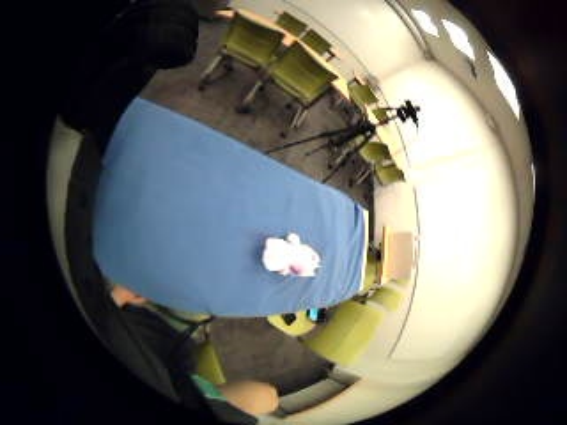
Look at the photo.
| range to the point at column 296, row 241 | 36 cm |
